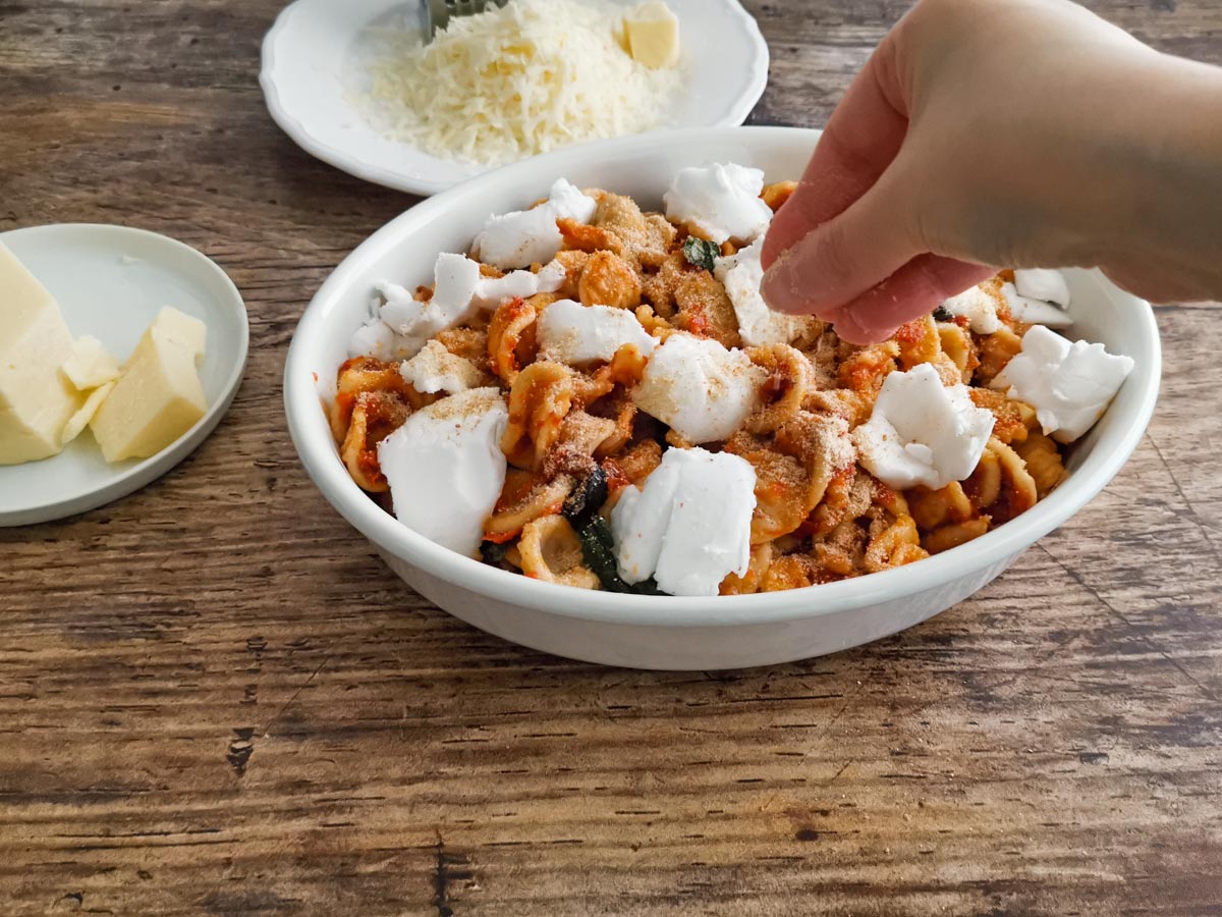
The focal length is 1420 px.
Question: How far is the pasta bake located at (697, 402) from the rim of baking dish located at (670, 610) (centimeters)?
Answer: 8.6 centimetres.

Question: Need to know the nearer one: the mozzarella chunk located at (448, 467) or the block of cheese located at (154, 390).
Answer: The mozzarella chunk.

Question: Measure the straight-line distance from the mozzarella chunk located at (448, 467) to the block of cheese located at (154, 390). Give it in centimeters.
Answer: 14.4 centimetres.

